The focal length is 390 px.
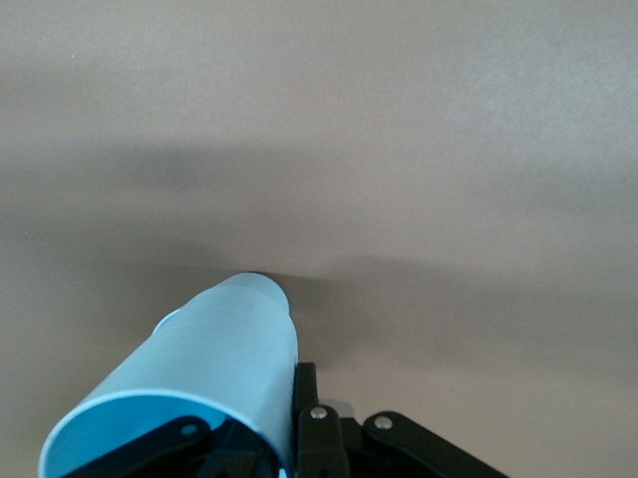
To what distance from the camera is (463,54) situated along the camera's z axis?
0.23 metres

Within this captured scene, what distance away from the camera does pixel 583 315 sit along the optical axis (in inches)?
10.16

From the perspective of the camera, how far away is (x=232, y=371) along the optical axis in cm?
11.9

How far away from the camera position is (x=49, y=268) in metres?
0.31

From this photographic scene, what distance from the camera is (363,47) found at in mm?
233

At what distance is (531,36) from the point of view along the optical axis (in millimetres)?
219

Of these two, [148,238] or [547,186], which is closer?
[547,186]

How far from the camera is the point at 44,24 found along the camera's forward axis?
0.26 meters

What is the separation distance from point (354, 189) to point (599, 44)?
161 mm

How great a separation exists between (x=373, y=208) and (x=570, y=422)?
216 millimetres

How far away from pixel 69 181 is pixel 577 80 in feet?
1.13

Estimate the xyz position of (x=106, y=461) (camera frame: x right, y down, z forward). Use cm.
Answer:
(-5.3, 5.5, 9.5)

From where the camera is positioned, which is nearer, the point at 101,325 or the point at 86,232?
the point at 86,232

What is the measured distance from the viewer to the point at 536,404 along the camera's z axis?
28.0 centimetres

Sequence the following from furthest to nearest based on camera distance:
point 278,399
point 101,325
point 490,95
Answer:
point 101,325, point 490,95, point 278,399

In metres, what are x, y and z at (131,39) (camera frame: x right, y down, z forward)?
(-0.125, -0.133, 0.251)

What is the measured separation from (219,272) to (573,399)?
0.896ft
